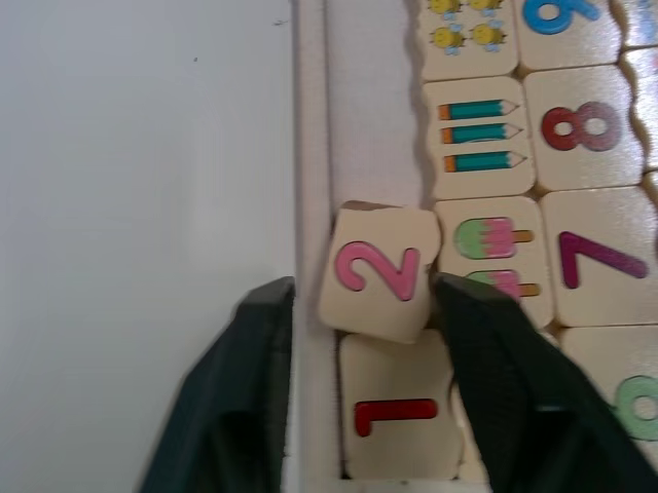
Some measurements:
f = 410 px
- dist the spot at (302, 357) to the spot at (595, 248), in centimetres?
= 8.4
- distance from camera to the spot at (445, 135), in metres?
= 0.116
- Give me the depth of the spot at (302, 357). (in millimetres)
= 113
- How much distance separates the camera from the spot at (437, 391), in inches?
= 4.1
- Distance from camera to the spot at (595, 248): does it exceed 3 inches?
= yes
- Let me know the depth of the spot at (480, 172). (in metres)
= 0.113
